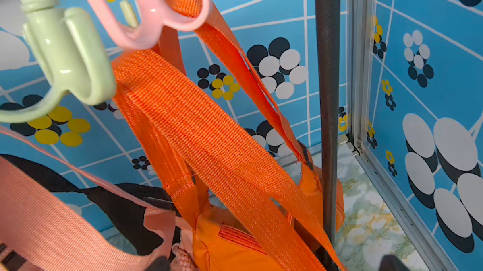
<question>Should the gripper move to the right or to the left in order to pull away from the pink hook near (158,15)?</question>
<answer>right</answer>
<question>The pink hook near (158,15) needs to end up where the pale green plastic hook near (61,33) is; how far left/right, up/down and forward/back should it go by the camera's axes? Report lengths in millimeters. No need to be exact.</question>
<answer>left 38 mm, down 13 mm, back 13 mm</answer>
